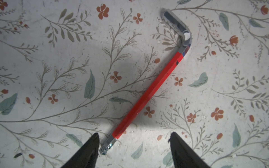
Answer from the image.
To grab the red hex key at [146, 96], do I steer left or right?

Right

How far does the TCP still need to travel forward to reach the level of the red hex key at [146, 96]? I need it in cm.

3.7 cm

